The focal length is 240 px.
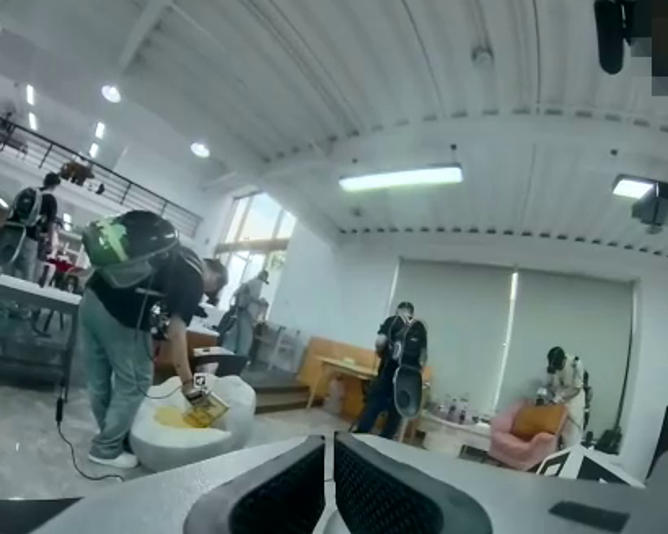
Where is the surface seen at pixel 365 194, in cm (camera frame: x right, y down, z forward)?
(42.6, -98.4, 333.9)

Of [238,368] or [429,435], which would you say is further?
[429,435]

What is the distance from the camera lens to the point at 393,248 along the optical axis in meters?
4.082

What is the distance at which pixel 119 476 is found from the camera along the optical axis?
0.706 metres

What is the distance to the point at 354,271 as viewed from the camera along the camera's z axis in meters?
4.321

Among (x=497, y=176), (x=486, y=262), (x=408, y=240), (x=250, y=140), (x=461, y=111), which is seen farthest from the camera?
(x=408, y=240)

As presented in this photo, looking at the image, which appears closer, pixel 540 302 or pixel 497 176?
pixel 497 176

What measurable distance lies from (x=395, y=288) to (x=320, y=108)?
9.154 ft

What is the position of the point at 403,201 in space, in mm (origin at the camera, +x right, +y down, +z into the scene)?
(909, -887, 3243)

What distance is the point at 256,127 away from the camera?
8.304 feet

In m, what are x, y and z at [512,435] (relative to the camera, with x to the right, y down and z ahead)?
(1.933, 1.685, 1.892)

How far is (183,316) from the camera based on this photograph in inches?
44.15

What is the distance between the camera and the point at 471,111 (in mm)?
1754

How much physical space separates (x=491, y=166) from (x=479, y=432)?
9.591 feet

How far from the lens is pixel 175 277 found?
1117mm

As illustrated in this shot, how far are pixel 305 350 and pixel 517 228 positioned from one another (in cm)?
370.2

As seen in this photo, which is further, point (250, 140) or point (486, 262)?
point (486, 262)

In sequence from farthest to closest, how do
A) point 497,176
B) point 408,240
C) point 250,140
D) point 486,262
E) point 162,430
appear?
point 408,240, point 486,262, point 250,140, point 497,176, point 162,430

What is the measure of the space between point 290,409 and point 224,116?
3.559 metres

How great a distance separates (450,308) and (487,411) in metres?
1.537

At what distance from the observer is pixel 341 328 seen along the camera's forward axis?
13.181ft

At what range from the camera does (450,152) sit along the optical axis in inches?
87.61

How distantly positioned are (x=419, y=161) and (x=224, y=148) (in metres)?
2.145
